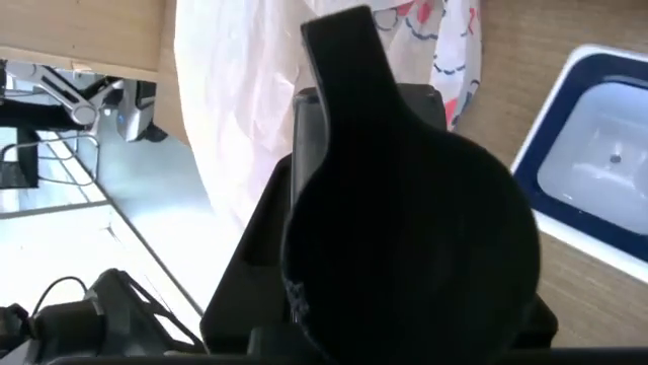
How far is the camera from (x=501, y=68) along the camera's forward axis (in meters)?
0.237

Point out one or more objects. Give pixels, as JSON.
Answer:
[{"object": "bag", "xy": [253, 91]}, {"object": "dark box", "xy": [405, 224]}]

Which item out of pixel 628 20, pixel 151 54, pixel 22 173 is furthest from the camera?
pixel 22 173

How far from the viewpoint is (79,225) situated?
2.393 meters

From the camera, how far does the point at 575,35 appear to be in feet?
0.684

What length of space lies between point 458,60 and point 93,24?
546 mm

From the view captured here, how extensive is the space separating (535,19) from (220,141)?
23.6cm

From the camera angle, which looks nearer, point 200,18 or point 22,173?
point 200,18

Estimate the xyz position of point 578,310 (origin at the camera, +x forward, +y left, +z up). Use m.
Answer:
(0.215, -0.168, -0.085)

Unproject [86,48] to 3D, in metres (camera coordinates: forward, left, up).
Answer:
(0.502, 0.362, 0.205)

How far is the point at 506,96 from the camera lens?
0.775 feet

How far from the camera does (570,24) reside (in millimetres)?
210

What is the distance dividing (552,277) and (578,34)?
0.521ft

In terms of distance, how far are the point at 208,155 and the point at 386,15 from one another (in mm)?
196

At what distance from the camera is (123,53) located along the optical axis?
0.538m

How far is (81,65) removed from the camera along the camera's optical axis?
0.509 meters

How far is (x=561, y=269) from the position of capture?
220 mm

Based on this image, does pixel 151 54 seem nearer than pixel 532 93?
No
